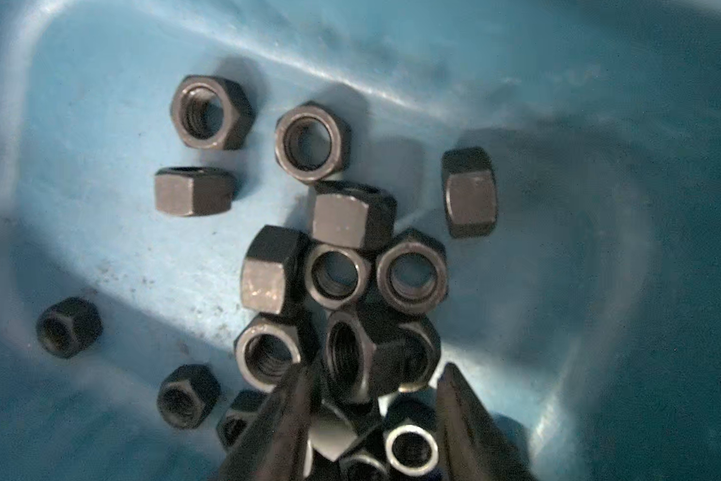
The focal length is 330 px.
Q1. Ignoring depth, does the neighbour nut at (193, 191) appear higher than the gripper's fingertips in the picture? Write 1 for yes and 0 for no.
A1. 1

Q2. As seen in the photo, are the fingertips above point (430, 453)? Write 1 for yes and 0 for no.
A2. 1

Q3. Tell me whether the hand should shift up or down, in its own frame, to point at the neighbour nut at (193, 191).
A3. up

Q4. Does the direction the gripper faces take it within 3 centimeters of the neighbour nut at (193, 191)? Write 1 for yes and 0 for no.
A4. 0

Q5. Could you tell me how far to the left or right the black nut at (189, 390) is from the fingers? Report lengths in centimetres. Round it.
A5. 6 centimeters to the left

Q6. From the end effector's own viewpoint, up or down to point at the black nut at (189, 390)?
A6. down

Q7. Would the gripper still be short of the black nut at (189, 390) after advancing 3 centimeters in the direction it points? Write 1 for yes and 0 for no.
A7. 0

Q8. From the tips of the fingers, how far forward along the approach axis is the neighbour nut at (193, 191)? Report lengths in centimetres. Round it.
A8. 2 centimeters

